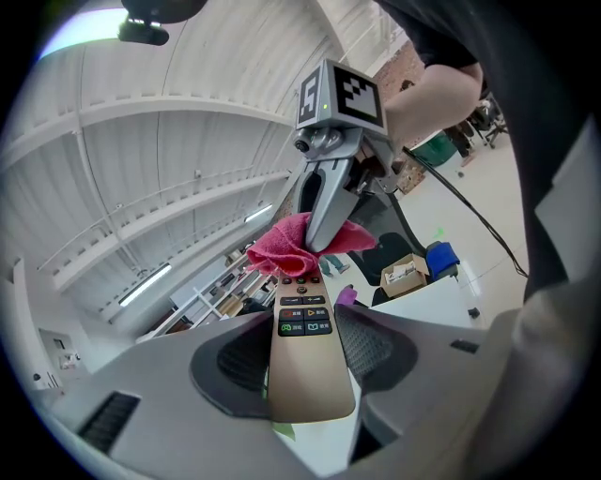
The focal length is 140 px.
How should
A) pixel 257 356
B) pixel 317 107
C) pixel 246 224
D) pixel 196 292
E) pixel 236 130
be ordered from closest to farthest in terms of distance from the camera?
pixel 257 356 → pixel 317 107 → pixel 236 130 → pixel 196 292 → pixel 246 224

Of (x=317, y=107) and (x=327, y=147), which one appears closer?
(x=317, y=107)

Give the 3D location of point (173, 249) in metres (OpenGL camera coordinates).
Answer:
(-2.706, -0.262, -2.361)

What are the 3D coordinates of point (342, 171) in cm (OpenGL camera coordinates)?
(3.6, 6.0, -11.9)

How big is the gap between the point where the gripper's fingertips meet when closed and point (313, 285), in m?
0.020

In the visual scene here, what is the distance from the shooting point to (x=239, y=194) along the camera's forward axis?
10.503 feet

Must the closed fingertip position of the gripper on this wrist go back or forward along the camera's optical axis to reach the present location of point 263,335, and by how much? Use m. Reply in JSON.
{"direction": "back", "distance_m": 0.022}

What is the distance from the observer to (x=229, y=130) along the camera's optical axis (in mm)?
1661

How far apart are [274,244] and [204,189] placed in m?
2.751

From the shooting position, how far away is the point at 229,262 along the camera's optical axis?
3169 millimetres

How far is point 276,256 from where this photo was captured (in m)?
0.143

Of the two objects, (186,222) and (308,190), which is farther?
(186,222)

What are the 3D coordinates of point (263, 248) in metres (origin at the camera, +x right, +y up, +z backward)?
(-0.041, -0.012, -0.146)

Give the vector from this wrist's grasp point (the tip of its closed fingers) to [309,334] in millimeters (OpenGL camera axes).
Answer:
(-3, -18, 18)

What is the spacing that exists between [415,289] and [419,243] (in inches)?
10.18

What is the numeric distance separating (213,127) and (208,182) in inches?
37.99

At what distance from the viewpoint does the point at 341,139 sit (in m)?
0.114

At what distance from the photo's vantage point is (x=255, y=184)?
3.138 metres

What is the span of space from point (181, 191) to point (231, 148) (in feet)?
3.455

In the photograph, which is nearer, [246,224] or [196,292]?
[196,292]

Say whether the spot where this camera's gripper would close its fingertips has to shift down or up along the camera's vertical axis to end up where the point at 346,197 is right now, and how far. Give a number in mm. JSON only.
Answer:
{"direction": "up", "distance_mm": 92}

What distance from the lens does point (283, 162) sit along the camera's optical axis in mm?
3749

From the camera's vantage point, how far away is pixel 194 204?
6.354 feet

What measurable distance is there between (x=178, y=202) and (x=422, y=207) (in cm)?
426.4

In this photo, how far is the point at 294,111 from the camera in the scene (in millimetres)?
2058

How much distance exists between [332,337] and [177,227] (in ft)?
10.170

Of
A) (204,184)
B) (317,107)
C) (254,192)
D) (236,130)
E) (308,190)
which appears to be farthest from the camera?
(254,192)
